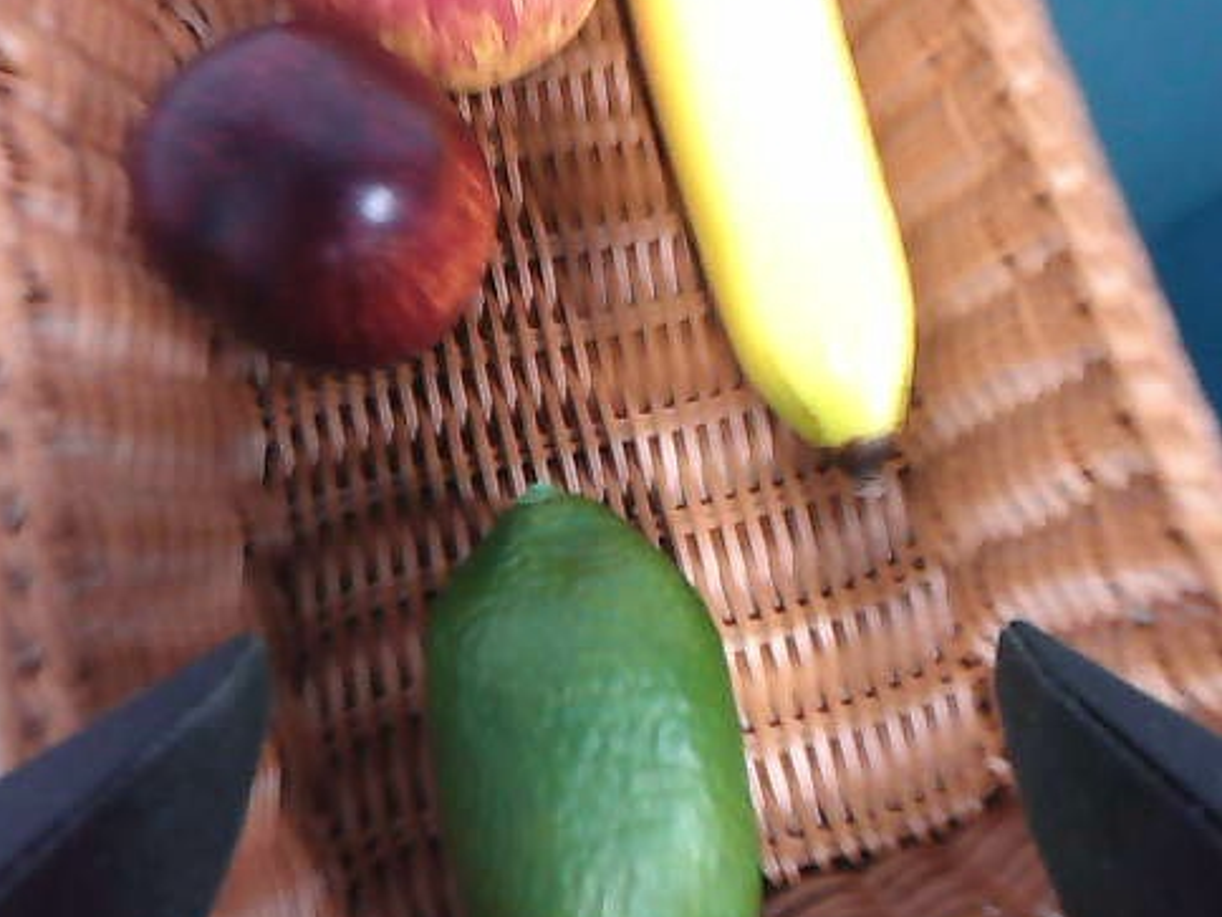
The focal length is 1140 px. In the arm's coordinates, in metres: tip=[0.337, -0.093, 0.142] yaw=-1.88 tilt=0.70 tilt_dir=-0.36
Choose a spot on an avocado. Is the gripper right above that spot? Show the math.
Avocado: pixel (587, 754)
Going straight down, the gripper lands at: (628, 702)
Offset right in the image ≈ -0.007 m
Offset up in the image ≈ -0.008 m
Image right, in the arm's axes = (cos(yaw), sin(yaw)) = (cos(-1.88), sin(-1.88)) = (-0.304, -0.953)
Image up, in the arm's axes = (-sin(yaw), cos(yaw)) = (0.953, -0.304)
Move = offset right × image right + offset up × image up = -0.007 × (-0.304, -0.953) + (-0.008) × (0.953, -0.304) = (-0.005, 0.009) m
New position = tip + move = (0.337, -0.093) + (-0.005, 0.009) = (0.332, -0.084) m
Length of the move = √((-0.005)² + 0.009²) = 0.010 m
Lined up (within 0.02 m)? 0.010 < 0.02, so yes
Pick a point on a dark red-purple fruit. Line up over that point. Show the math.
Dark red-purple fruit: pixel (316, 190)
Going straight down, the gripper lands at: (628, 702)
Offset right in the image ≈ -0.052 m
Offset up in the image ≈ 0.081 m
Image right, in the arm's axes = (cos(yaw), sin(yaw)) = (cos(-1.88), sin(-1.88)) = (-0.304, -0.953)
Image up, in the arm's axes = (-sin(yaw), cos(yaw)) = (0.953, -0.304)
Move = offset right × image right + offset up × image up = -0.052 × (-0.304, -0.953) + 0.081 × (0.953, -0.304) = (0.093, 0.025) m
New position = tip + move = (0.337, -0.093) + (0.093, 0.025) = (0.430, -0.068) m
Length of the move = √(0.093² + 0.025²) = 0.096 m
Lined up to begin with (within 0.02 m)? 0.096 ≥ 0.02, so no
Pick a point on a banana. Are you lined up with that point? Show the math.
Banana: pixel (768, 104)
Going straight down, the gripper lands at: (628, 702)
Offset right in the image ≈ 0.027 m
Offset up in the image ≈ 0.112 m
Image right, in the arm's axes = (cos(yaw), sin(yaw)) = (cos(-1.88), sin(-1.88)) = (-0.304, -0.953)
Image up, in the arm's axes = (-sin(yaw), cos(yaw)) = (0.953, -0.304)
Move = offset right × image right + offset up × image up = 0.027 × (-0.304, -0.953) + 0.112 × (0.953, -0.304) = (0.099, -0.060) m
New position = tip + move = (0.337, -0.093) + (0.099, -0.060) = (0.436, -0.153) m
Length of the move = √(0.099² + (-0.060)²) = 0.116 m
Lined up (within 0.02 m)? 0.116 ≥ 0.02, so no
